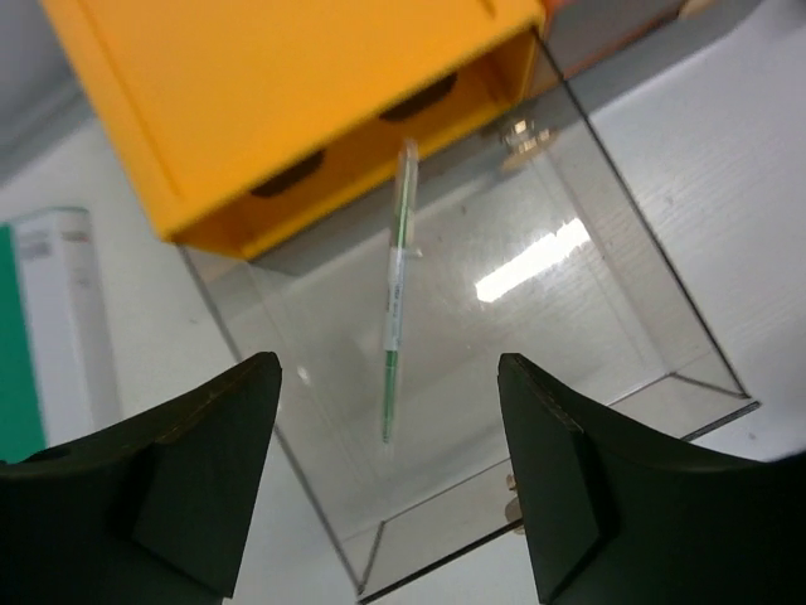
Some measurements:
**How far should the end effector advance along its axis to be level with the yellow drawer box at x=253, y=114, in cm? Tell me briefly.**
The approach-axis offset between the TCP and the yellow drawer box at x=253, y=114 is 8.6 cm.

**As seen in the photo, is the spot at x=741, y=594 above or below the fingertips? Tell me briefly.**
In the photo, the spot at x=741, y=594 is below the fingertips.

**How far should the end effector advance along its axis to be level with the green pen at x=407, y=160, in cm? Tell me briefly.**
The approach-axis offset between the TCP and the green pen at x=407, y=160 is 12.8 cm.

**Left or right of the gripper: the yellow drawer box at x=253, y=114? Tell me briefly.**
The yellow drawer box at x=253, y=114 lies to the gripper's left.

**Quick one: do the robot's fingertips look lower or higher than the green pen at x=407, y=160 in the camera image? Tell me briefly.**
The robot's fingertips are lower in the camera image.

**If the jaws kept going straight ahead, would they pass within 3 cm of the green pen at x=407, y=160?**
yes

